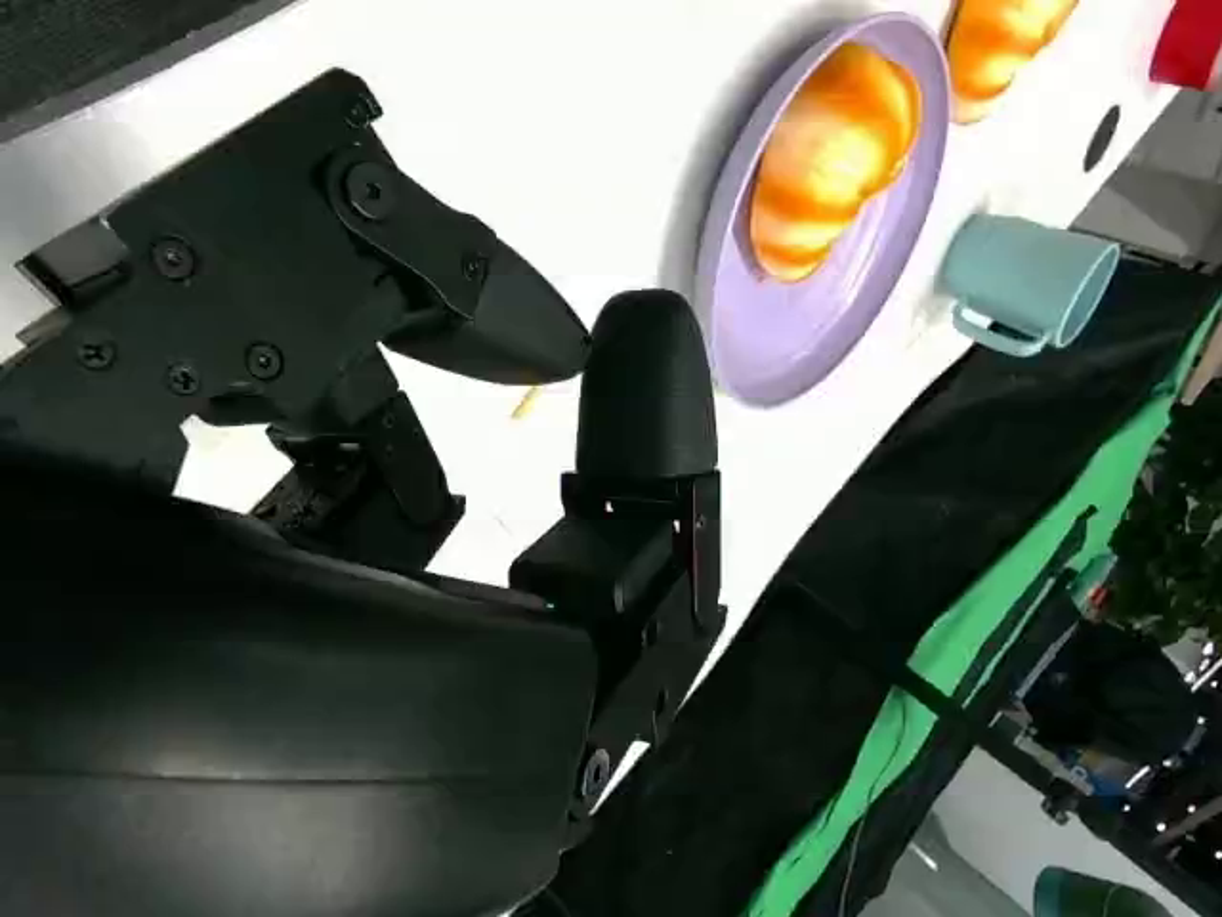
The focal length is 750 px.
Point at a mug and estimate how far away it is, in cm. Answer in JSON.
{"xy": [1028, 281], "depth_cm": 50.4}
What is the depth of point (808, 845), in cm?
71.7
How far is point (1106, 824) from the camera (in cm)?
69.5
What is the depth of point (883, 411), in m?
0.59
